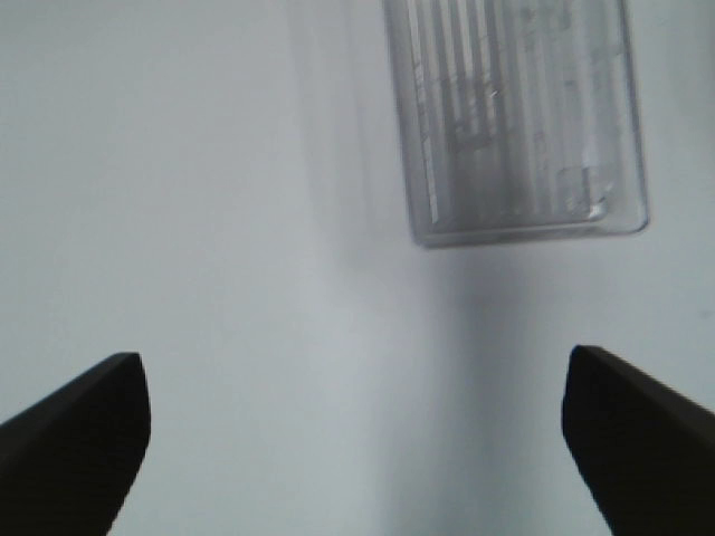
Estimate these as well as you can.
How much farther from the camera is pixel (403, 470) than pixel (123, 486) in cm? -> 26.5
What's the z-distance of pixel (590, 419) from the camera in cm? -> 11.0
Pixel (295, 40) — depth in cm? -> 37.3
Can you measure pixel (590, 419) to pixel (295, 40) in cm? -> 32.6
depth of pixel (664, 98)
[cm] -> 35.4
How far into the scene is pixel (247, 147), counting from the camera in cm? -> 37.8
How far is pixel (515, 269) from where the picture was taken in cm? -> 36.4
Calculate the distance from pixel (247, 147) to pixel (664, 98). [cm] -> 27.2
